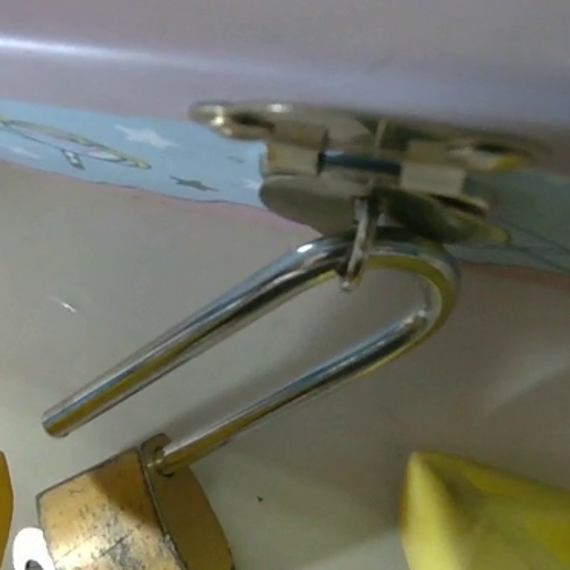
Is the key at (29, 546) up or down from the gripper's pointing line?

Move the gripper down.

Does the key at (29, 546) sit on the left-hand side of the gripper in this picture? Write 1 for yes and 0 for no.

1

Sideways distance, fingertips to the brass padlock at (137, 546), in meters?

That's 0.011 meters left.

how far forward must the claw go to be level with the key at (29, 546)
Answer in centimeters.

Around 0.8 centimeters to go.

